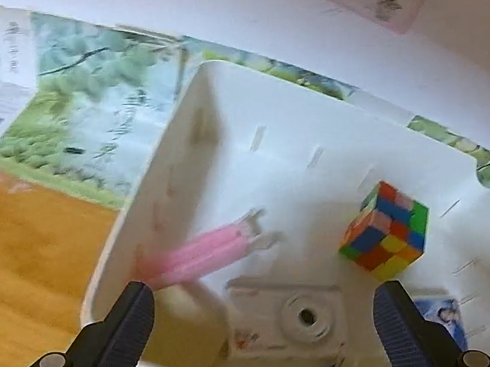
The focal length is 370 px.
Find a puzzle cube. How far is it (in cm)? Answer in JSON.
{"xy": [384, 240], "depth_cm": 28.3}
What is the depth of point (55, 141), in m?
0.302
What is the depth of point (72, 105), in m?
0.333
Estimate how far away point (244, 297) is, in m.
0.247
